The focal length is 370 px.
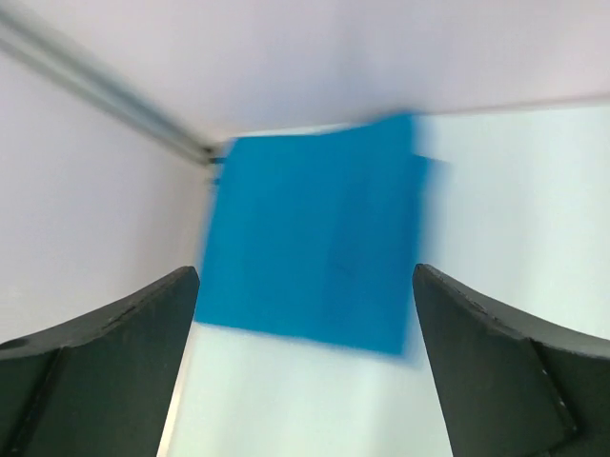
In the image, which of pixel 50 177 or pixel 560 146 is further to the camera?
pixel 50 177

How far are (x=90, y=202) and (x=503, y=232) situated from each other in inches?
14.36

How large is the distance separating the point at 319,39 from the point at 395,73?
2.53 inches

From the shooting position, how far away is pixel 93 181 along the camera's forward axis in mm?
354

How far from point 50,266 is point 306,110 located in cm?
27.4

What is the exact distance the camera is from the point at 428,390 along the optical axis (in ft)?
0.90

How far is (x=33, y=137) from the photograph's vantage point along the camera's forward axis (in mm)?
308

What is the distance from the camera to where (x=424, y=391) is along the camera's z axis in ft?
0.91

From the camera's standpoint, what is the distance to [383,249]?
1.056 ft

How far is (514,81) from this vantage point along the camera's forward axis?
0.883 ft

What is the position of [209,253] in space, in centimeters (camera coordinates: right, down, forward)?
(-11.3, 3.0, 42.3)

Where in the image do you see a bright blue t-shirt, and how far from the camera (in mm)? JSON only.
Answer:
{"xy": [315, 233], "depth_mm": 360}

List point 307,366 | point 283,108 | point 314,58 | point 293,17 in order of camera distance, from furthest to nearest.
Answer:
point 283,108
point 307,366
point 314,58
point 293,17

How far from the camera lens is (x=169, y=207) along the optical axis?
43.3 cm

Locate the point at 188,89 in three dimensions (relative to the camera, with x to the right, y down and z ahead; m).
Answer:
(-0.119, -0.136, 0.368)

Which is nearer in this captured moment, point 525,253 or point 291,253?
point 525,253

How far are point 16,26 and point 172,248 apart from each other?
24.6 centimetres

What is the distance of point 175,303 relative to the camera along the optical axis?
12.5 cm
